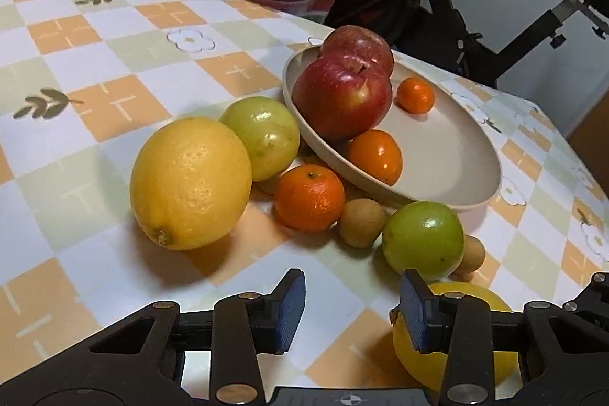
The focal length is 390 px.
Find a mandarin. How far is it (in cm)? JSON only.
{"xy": [310, 197], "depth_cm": 19.8}
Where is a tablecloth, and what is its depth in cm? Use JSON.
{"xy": [72, 194], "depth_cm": 16.0}
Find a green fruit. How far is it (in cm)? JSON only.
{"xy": [423, 236], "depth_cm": 19.9}
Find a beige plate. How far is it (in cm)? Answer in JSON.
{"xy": [460, 168], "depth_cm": 32.9}
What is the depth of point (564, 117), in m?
1.313
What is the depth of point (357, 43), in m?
0.287
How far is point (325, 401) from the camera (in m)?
0.061
